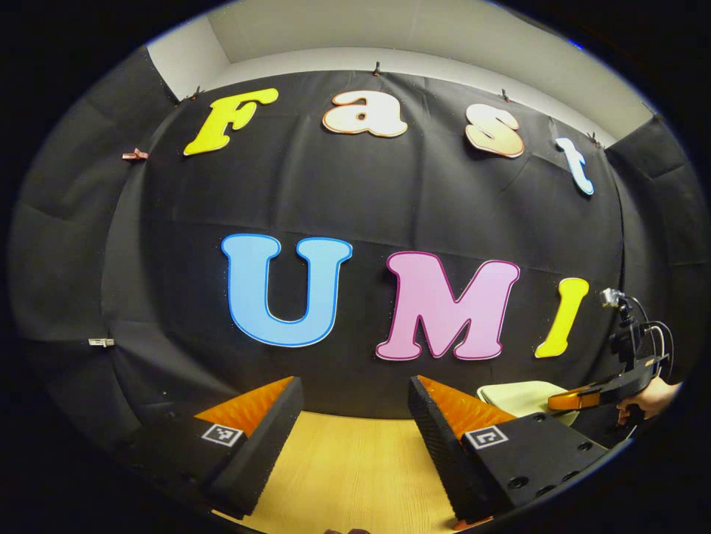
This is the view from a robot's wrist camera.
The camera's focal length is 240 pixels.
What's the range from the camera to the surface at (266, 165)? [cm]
54.5 cm
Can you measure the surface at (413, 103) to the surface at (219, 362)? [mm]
1042 mm
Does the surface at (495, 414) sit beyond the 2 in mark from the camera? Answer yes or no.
yes
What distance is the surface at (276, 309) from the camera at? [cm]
53.9 cm
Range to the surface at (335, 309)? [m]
0.533 m
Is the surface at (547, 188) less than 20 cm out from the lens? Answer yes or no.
no
